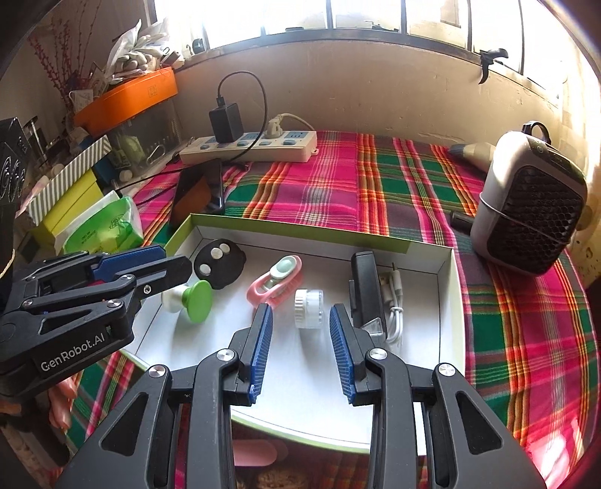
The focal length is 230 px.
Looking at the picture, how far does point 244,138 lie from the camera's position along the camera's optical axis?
1.190 ft

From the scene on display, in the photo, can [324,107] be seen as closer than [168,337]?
No

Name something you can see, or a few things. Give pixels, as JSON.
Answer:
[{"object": "white cable", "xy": [394, 304]}, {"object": "clear white-capped jar", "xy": [309, 308]}]

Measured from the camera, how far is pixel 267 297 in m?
0.160

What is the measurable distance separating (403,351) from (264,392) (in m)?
0.100

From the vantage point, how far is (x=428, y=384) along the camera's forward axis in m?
0.063

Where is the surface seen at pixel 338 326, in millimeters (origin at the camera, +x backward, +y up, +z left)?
(-99, -33, -18)

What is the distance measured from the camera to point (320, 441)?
0.105 metres

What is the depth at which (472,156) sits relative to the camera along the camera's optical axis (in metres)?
0.282

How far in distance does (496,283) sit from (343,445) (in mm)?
195

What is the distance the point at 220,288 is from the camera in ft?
0.606

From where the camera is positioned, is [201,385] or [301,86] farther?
[301,86]

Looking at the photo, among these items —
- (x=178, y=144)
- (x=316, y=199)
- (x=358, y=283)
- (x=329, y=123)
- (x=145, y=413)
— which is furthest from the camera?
(x=178, y=144)

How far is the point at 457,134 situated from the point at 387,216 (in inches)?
13.08

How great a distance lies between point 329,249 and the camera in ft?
0.629

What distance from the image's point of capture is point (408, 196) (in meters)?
0.256

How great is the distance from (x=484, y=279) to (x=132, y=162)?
2.052 feet

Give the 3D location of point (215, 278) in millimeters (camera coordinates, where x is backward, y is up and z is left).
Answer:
(-182, -21, 69)
